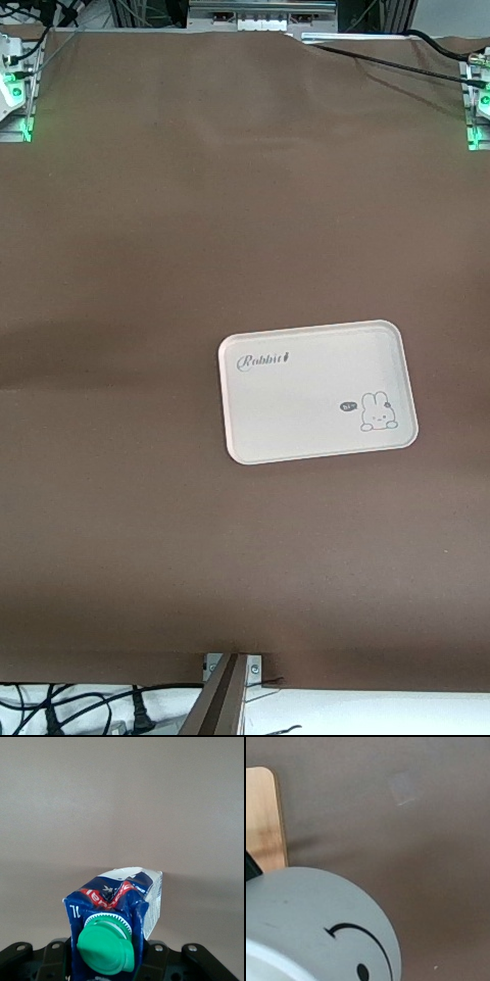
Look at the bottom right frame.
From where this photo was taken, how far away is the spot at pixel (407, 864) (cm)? 49.5 centimeters
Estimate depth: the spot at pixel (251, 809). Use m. 0.495 meters
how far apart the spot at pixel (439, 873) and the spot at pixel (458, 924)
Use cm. 5.8 centimeters
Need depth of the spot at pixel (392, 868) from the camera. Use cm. 49.7 centimeters
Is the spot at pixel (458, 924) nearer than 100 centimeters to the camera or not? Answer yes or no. yes
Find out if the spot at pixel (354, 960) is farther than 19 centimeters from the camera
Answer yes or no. no
